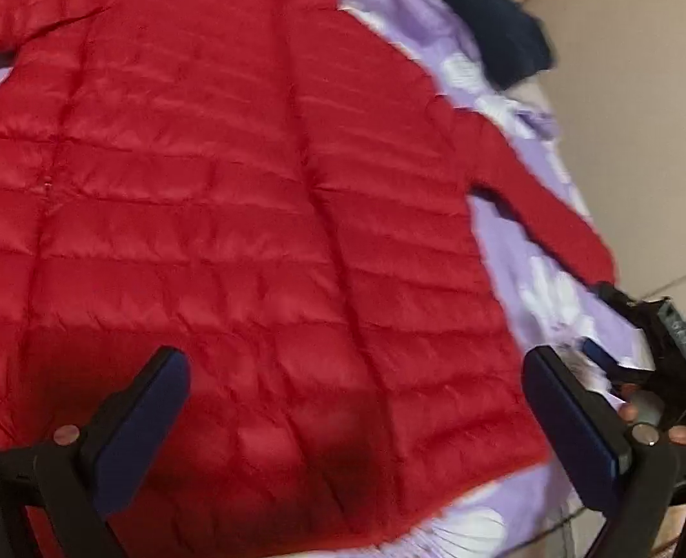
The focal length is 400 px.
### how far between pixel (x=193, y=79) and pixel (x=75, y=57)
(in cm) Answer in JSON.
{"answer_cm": 8.6}

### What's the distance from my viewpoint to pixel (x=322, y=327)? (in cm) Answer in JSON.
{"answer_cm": 20.2}

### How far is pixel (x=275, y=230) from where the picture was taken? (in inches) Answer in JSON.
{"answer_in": 8.6}

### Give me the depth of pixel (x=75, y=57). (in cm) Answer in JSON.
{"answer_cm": 17.9}

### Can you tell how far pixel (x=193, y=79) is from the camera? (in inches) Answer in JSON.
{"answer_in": 9.1}

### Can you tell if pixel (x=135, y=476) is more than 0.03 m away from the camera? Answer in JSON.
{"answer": true}

